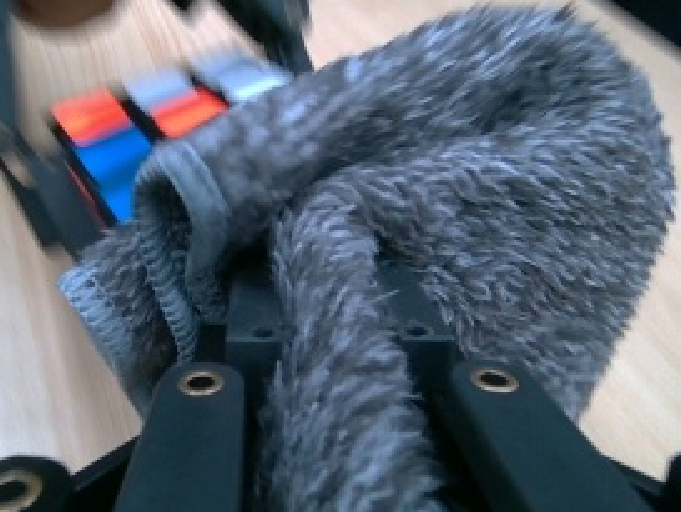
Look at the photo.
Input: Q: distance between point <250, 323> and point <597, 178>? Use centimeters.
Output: roughly 6.6 centimeters
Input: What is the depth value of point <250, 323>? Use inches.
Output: roughly 3.1 inches
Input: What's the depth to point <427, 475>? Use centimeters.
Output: roughly 6.4 centimeters
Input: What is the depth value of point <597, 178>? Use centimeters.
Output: roughly 10.1 centimeters
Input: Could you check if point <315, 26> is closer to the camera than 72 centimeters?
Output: yes
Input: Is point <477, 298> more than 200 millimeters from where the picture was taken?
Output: no
